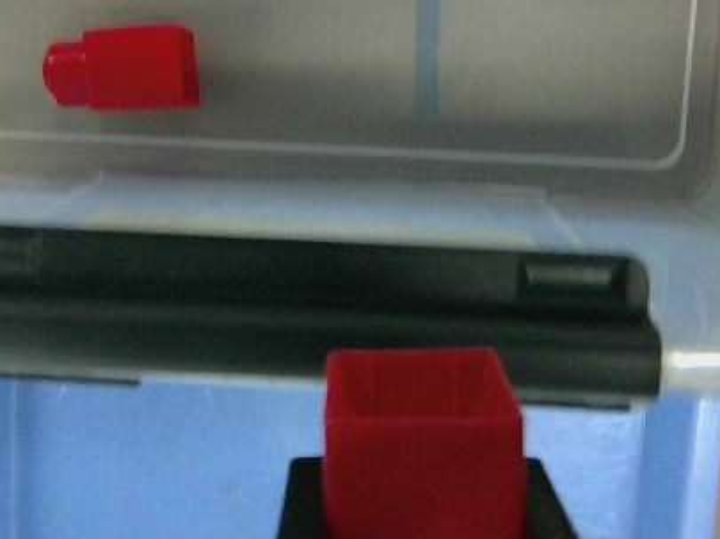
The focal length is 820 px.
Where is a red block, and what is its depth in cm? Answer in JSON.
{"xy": [424, 458], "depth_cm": 13.4}
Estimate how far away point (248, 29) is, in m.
0.35
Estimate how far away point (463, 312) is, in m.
0.19
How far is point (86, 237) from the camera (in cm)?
19.8
